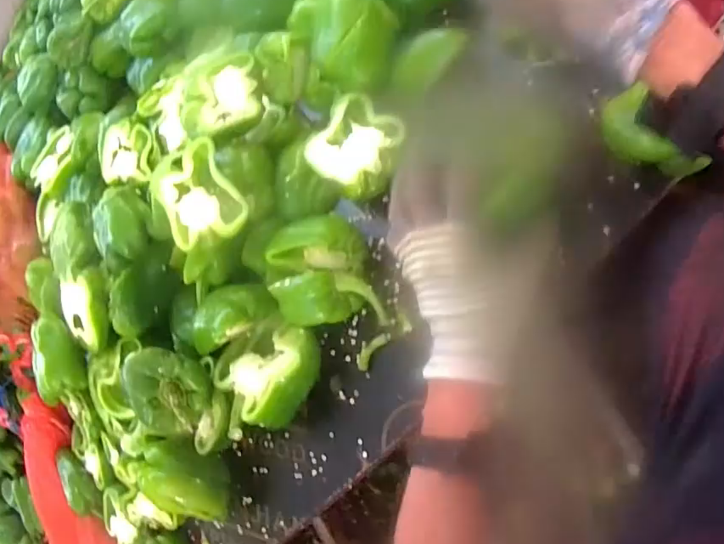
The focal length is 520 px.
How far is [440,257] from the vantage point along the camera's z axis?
354mm

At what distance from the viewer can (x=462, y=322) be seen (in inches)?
14.15

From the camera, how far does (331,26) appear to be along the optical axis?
42.4 centimetres

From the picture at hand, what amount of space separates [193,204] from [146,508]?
0.367m

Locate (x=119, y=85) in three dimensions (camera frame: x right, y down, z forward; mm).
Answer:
(-405, -272, 730)

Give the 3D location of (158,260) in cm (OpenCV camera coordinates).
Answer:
(-21.4, -0.8, 51.2)

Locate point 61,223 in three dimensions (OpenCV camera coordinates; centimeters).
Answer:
(-38.5, -4.8, 57.3)

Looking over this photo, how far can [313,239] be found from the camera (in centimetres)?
41.7

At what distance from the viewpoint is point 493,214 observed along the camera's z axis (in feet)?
1.219

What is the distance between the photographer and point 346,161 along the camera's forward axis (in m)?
0.442

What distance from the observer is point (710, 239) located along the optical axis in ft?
0.912

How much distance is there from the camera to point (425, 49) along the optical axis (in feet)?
1.465

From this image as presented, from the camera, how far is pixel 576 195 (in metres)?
0.354
